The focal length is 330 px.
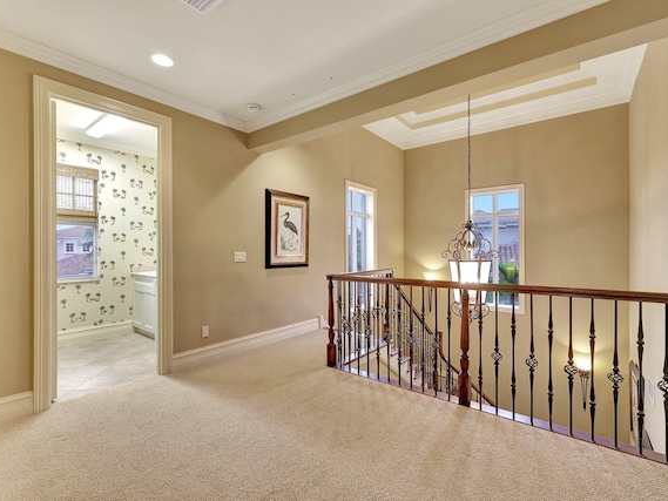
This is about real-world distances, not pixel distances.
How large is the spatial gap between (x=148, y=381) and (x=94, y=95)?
2511 millimetres

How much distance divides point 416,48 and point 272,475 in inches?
116

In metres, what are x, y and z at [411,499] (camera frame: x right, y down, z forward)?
(0.37, 1.17, 1.53)

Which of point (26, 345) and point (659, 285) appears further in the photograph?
point (659, 285)

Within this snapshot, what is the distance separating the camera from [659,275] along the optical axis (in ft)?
9.78

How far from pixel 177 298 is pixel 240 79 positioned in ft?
7.09

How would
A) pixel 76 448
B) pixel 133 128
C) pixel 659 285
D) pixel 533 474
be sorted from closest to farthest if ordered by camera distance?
pixel 533 474
pixel 76 448
pixel 659 285
pixel 133 128

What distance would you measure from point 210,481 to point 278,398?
928 millimetres

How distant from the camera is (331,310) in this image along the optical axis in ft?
11.0

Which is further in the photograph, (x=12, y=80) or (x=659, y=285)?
(x=659, y=285)

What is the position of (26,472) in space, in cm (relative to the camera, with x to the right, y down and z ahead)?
(-165, 119, 180)

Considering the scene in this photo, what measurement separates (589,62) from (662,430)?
416 centimetres

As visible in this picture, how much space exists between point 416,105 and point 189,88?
83.0 inches

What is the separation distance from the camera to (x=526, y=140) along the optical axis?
527 centimetres

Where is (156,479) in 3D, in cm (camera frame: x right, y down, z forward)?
(-92, 120, 173)

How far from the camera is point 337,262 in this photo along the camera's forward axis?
16.8 feet

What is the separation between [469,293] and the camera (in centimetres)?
268

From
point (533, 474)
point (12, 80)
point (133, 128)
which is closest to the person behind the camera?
point (533, 474)

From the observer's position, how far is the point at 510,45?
2.13 metres

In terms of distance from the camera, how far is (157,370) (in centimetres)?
318

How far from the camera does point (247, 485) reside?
1667 mm

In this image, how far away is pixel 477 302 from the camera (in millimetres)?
2667
